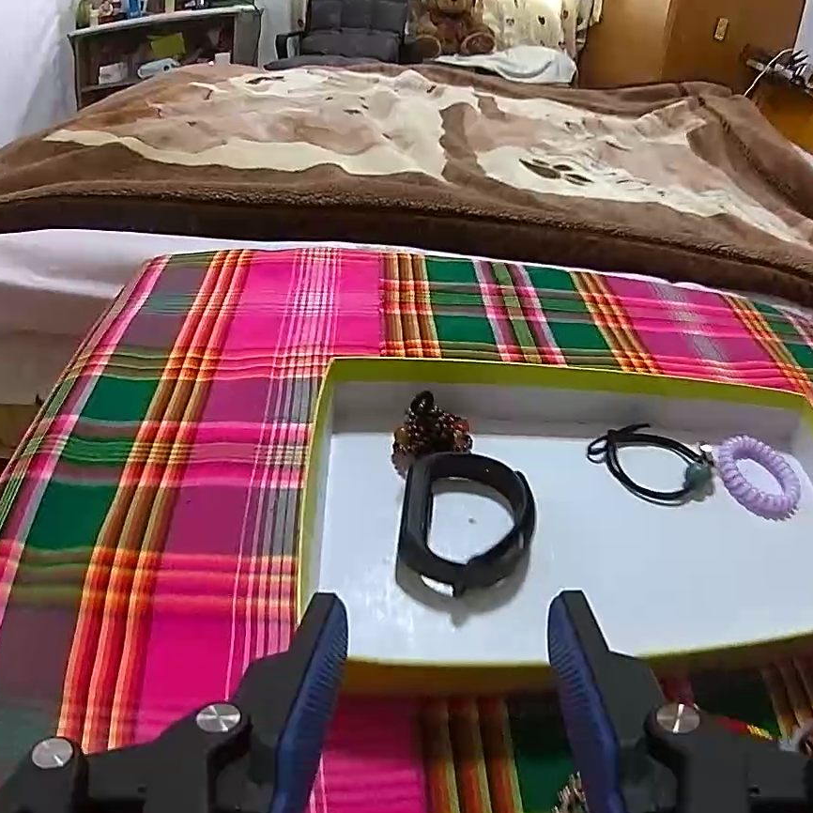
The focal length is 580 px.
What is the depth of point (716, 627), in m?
0.216
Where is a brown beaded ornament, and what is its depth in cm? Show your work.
Position in the image: (431, 431)
Edge pixels: (392, 441), (458, 417)
Size in the image = sqrt((458 - 392)^2 + (441 - 417)^2) = 70 px
Actual size: about 3.2 cm
Distance = focal length * actual size / size in the image = 580 * 3.2 / 70 = 26.5 cm
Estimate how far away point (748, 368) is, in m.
0.371
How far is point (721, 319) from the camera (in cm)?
41.3
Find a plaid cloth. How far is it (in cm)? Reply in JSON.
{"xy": [172, 562], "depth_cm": 20.8}
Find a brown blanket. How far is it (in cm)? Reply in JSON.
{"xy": [417, 187], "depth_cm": 53.8}
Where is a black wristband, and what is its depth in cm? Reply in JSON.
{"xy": [465, 531], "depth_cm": 23.9}
